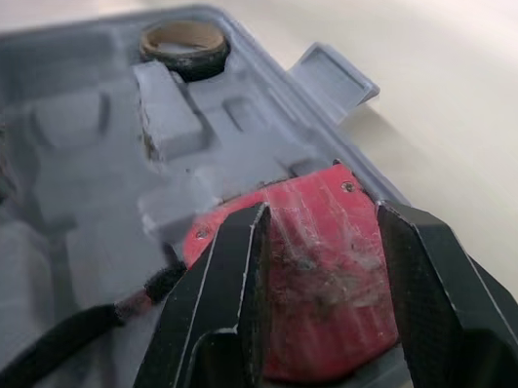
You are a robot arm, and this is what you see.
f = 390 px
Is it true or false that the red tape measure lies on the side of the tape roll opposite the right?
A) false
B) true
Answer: A
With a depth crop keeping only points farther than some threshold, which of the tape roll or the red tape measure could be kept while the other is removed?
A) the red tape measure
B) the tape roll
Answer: B
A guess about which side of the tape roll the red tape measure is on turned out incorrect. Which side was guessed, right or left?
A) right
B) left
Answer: B
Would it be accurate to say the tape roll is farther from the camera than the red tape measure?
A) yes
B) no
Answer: A
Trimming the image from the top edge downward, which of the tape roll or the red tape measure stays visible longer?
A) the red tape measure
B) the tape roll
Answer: A
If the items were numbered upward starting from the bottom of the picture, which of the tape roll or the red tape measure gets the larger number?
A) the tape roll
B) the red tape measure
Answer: A
